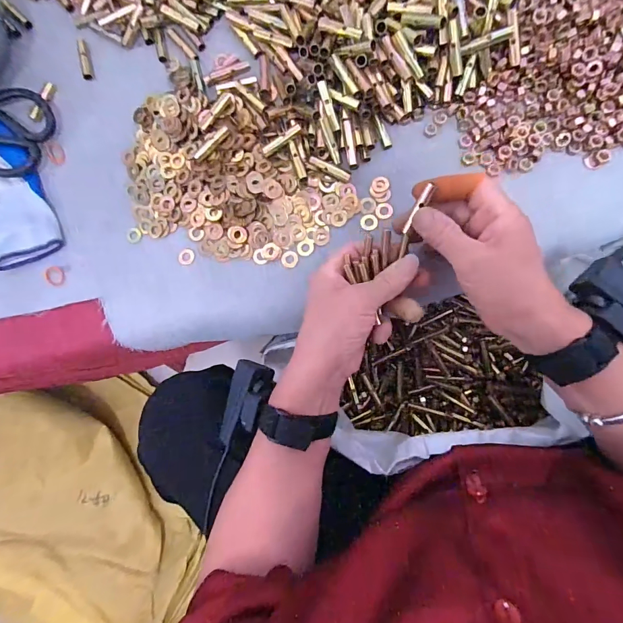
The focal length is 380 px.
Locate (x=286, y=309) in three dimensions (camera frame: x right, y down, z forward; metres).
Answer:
(-0.025, -0.002, 0.383)

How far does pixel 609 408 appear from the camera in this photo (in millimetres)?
275

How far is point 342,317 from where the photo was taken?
29.8cm

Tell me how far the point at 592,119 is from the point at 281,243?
0.30m

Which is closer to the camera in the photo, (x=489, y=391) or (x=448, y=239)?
(x=448, y=239)

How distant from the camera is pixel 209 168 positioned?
1.235 feet

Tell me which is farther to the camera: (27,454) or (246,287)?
(27,454)

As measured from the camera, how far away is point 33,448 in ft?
2.12

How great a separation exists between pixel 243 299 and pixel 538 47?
355 mm

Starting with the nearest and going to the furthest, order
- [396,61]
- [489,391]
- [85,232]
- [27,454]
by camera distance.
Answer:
[396,61] < [85,232] < [489,391] < [27,454]

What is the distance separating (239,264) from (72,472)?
1.874ft

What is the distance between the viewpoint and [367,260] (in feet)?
1.06

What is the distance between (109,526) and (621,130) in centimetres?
91.0

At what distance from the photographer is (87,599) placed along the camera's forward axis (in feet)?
2.26

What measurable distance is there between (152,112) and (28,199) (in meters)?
0.15

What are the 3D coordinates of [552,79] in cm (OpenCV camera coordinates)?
(22.1, -21.3, 34.9)

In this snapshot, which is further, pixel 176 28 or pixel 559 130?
pixel 176 28

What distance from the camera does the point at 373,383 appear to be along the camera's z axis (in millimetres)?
508

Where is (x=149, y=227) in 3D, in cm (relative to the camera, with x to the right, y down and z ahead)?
(-16.4, -8.5, 38.5)

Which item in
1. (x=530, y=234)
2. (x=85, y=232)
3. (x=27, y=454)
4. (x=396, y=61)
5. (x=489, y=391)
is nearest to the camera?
(x=530, y=234)

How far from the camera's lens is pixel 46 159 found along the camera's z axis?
39.8 cm

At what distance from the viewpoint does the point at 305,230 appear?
0.37 metres

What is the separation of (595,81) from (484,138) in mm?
103
